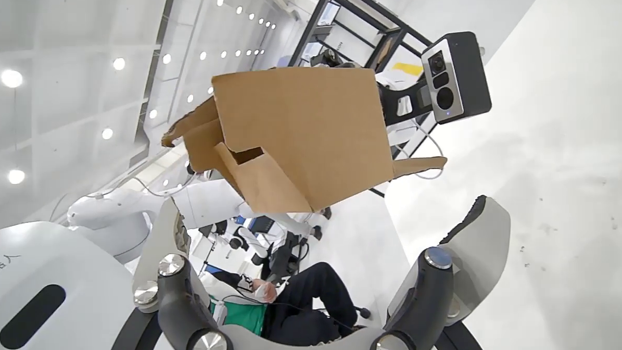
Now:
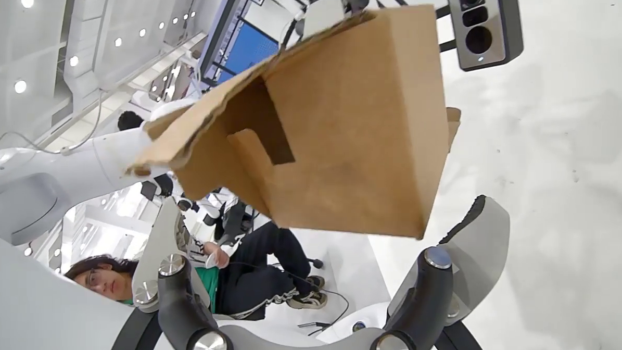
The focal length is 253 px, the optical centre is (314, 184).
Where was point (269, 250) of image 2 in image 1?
[315, 293]
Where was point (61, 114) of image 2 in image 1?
[138, 158]
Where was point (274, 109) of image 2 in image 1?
moved
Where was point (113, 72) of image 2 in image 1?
hidden
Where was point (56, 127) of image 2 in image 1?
[133, 169]
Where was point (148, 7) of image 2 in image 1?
[216, 69]
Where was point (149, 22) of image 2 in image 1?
hidden
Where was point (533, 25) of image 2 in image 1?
[565, 82]
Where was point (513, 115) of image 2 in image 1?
[552, 165]
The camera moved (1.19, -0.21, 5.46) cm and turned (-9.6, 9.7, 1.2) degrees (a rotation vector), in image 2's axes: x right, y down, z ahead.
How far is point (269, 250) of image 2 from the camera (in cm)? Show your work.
In image 1: (315, 293)
Lens distortion: small
Corrected for the turn = (315, 293) rotated by (9.6, -9.7, -1.2) degrees = (275, 247)
Parallax in x = 275 - 269 = 6 px, too small to triangulate
Depth ≈ 125.2 cm
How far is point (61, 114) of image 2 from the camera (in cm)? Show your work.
In image 1: (138, 158)
Lens distortion: too large to triangulate
Depth ≈ 389.5 cm
